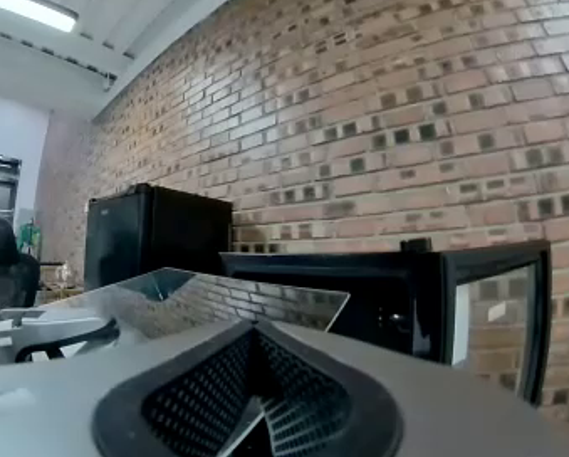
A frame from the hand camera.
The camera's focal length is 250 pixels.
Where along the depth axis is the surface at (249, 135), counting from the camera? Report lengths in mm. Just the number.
918
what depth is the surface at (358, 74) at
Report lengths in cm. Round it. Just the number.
69
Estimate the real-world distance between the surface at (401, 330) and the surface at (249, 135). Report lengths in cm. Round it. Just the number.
82
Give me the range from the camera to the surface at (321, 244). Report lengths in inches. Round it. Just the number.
30
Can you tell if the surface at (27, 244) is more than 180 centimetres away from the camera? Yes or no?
Yes.
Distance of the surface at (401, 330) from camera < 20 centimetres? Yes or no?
No.
